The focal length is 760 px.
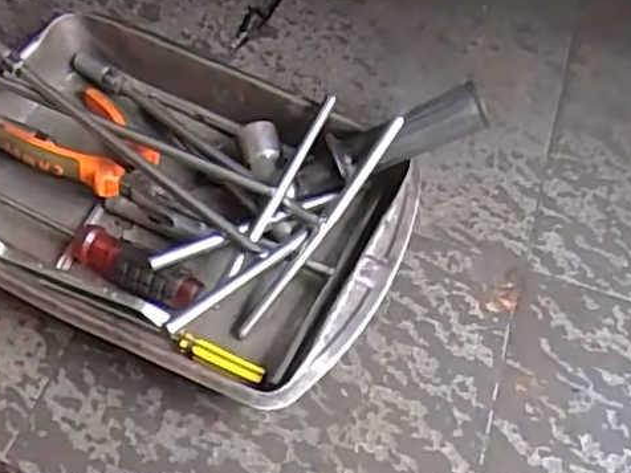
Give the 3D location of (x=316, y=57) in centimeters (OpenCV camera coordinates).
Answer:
(0.1, -16.7, 70.6)

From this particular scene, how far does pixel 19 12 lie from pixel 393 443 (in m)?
0.526

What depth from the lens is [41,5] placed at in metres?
0.721

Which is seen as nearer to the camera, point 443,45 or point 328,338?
point 328,338

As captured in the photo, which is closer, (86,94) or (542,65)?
(86,94)

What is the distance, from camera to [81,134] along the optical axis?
619mm

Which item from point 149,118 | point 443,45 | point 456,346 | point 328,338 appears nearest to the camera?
point 328,338

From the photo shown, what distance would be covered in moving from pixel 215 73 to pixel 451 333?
285 millimetres

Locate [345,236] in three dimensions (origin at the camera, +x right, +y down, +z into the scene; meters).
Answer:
(0.023, 0.000, 0.597)

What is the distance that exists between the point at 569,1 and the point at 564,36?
0.051 m

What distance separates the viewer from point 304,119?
621 millimetres

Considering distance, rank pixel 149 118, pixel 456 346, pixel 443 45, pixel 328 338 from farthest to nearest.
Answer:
pixel 443 45
pixel 149 118
pixel 456 346
pixel 328 338

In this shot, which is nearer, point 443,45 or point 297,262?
point 297,262

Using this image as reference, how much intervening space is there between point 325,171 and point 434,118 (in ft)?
0.298

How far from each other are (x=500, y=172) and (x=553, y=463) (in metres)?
0.242

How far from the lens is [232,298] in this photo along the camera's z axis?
1.800ft

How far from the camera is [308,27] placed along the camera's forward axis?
72.9cm

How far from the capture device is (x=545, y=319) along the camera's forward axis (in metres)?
0.574

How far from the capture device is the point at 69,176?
22.87 inches

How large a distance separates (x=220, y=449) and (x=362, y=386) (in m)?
0.108

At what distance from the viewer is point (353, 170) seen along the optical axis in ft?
1.875

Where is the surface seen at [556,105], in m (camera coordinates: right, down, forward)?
(0.217, -0.118, 0.684)

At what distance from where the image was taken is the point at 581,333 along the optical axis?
1.867 feet
